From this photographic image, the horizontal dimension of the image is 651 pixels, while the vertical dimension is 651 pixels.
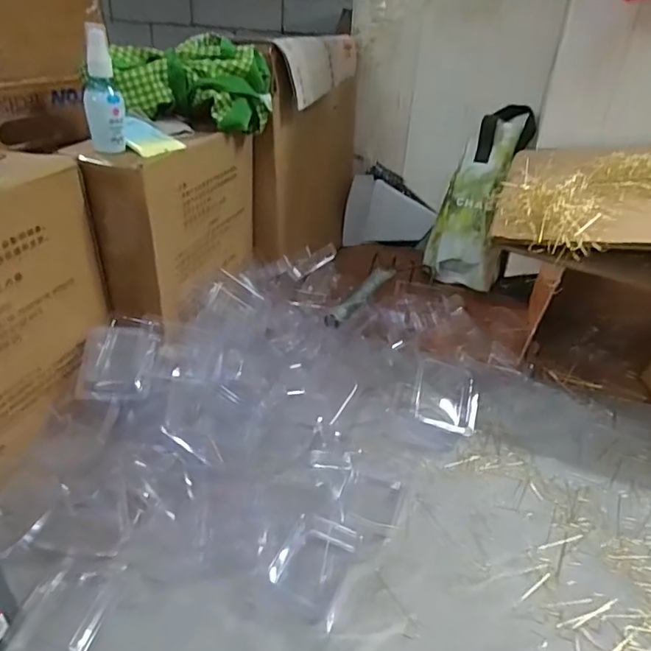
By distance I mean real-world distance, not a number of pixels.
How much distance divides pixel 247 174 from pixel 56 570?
55.9 centimetres

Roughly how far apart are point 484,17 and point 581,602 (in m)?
0.888

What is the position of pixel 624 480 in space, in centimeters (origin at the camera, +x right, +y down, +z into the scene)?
(32.7, 16.9, 56.9)

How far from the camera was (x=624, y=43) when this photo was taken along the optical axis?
749mm

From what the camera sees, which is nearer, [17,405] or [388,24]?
[17,405]

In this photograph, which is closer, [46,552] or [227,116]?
[46,552]

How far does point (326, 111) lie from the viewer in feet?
2.956

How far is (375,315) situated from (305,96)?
0.342 m

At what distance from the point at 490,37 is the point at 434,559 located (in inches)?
33.70

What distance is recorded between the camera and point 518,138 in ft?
2.904

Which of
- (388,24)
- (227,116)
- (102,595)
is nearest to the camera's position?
(102,595)

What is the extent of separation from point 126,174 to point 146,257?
98 millimetres

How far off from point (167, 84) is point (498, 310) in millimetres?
622

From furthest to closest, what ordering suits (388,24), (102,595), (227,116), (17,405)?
1. (388,24)
2. (227,116)
3. (17,405)
4. (102,595)

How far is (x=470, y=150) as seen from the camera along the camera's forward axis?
36.16 inches

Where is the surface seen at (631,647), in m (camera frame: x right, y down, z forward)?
(0.243, 0.256, 0.414)

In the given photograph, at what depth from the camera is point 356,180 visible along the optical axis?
105.1 centimetres

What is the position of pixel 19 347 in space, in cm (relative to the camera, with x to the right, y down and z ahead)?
(-29.8, 2.1, 50.7)

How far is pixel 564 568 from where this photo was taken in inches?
18.52

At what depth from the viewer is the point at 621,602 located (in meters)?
0.444

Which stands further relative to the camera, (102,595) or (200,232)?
(200,232)

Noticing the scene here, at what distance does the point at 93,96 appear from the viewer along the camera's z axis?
0.537 m

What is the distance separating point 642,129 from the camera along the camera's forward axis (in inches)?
31.03
